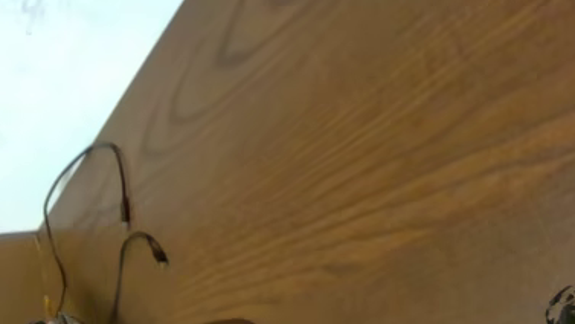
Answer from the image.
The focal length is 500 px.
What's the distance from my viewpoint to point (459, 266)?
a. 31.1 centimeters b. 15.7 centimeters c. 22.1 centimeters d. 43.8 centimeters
a
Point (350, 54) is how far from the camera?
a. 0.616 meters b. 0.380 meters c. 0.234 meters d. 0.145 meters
b
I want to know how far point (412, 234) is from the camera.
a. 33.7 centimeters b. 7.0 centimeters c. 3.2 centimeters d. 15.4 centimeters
a
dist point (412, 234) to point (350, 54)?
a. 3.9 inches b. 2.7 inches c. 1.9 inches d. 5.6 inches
d
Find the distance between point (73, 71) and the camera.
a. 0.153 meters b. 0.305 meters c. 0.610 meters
c
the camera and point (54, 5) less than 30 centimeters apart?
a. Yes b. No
b
